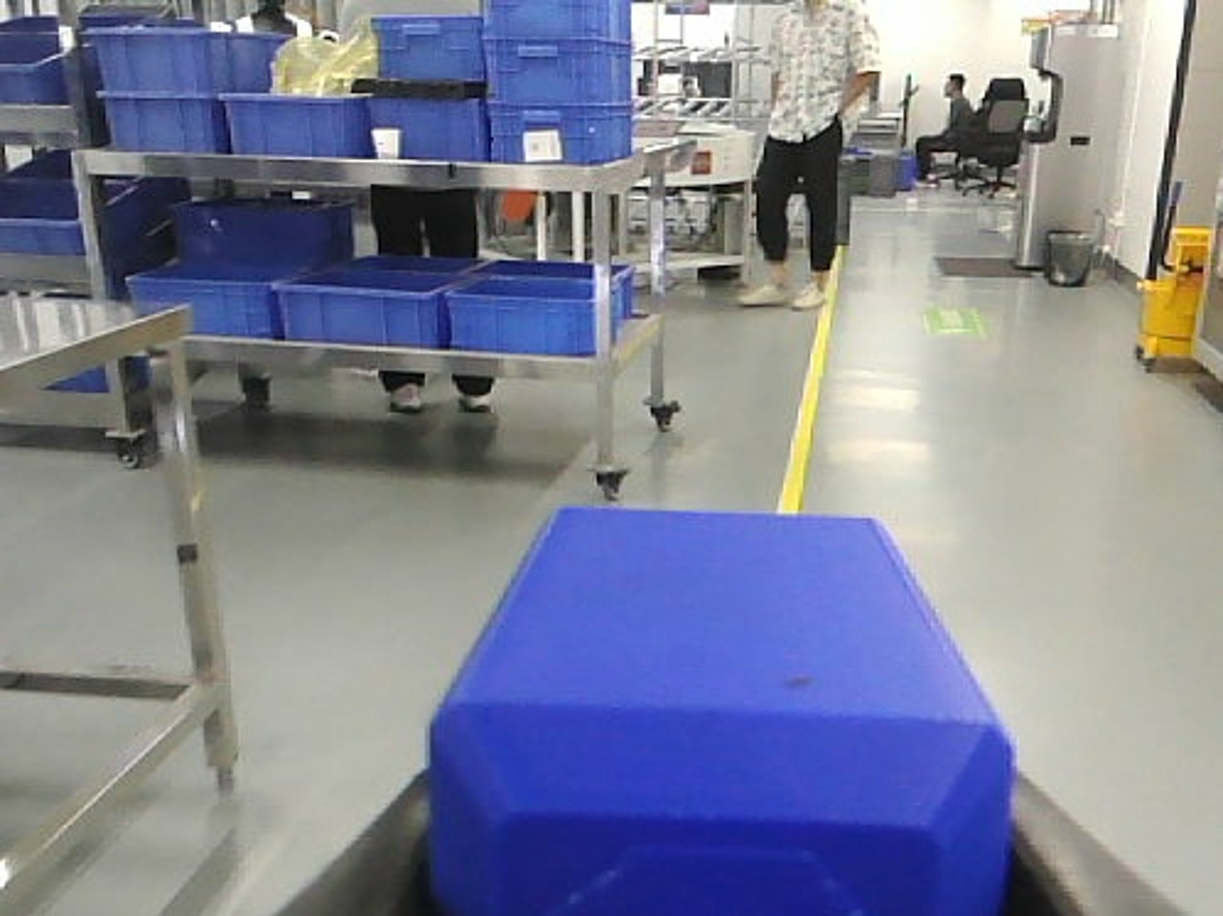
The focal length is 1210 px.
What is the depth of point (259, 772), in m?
2.019
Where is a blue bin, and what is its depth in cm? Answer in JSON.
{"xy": [718, 860], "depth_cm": 8.3}
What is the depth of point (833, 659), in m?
0.101
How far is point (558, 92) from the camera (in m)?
3.170
